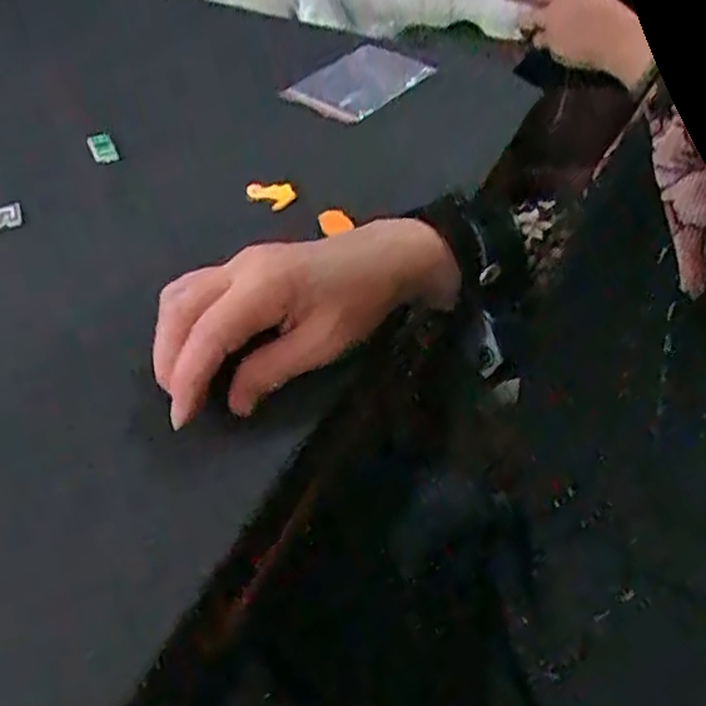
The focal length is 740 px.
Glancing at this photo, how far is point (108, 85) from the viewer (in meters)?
0.667

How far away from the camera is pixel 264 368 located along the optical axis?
344mm

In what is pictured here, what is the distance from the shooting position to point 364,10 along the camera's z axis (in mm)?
825

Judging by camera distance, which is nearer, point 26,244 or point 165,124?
point 26,244

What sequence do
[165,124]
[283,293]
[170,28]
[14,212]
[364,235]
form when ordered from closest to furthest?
[283,293] → [364,235] → [14,212] → [170,28] → [165,124]

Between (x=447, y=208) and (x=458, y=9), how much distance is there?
22.05 inches

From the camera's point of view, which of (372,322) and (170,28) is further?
(170,28)

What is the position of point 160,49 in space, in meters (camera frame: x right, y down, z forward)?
(-0.184, -0.291, 0.710)

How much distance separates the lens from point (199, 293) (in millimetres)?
340

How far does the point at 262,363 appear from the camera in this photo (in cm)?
34.3

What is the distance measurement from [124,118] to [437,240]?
1.476ft

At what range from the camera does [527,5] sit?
2.605 ft

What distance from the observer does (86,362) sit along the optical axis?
2.081ft

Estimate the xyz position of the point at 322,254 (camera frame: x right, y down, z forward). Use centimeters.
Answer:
(-1.5, -4.7, 35.6)

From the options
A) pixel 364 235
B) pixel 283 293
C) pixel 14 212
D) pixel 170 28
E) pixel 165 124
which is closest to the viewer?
pixel 283 293

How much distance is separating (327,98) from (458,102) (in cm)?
32.4

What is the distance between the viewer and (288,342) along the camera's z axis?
0.347 metres

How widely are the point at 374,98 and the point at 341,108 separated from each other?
0.107 ft

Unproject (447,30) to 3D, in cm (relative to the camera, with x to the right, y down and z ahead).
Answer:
(10.7, -36.6, 84.3)

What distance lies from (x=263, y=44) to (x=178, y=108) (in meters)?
0.149

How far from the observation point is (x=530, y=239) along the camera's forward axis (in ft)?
1.361

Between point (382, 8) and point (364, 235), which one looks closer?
point (364, 235)

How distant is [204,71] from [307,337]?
561mm
